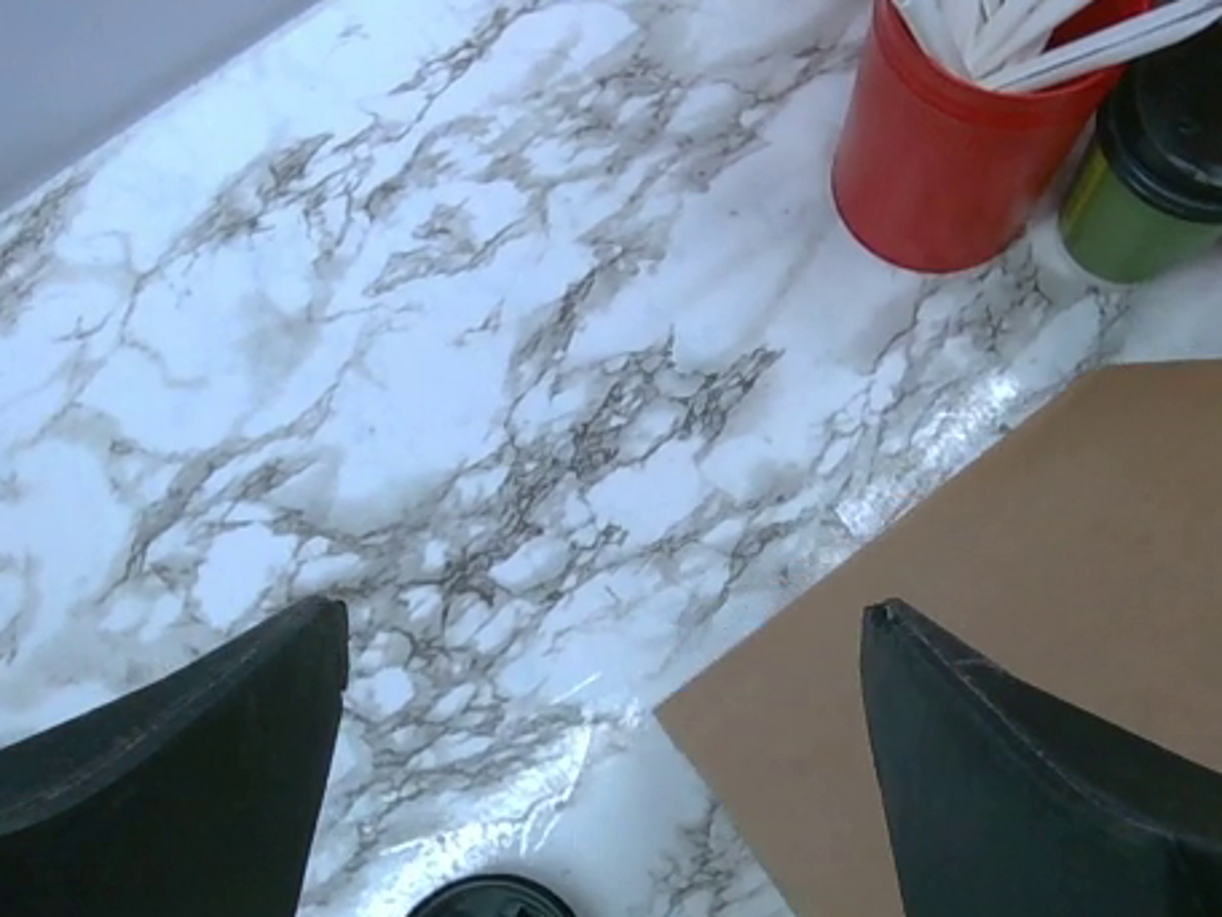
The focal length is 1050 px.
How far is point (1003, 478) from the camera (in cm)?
47.5
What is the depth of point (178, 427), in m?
0.543
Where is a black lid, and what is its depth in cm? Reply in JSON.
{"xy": [1212, 121], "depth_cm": 43.4}
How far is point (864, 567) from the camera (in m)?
0.490
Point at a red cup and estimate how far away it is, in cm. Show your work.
Position in the image: (944, 162)
Edge pixels: (847, 116), (1049, 180)
Size in the image = √((1049 − 847)² + (180 − 116)²) = 212 px
Physical size ≈ 9.6 cm
Distance from the camera = focal length × physical size ÷ size in the image = 1050 × 9.6 ÷ 212 = 47.5 cm
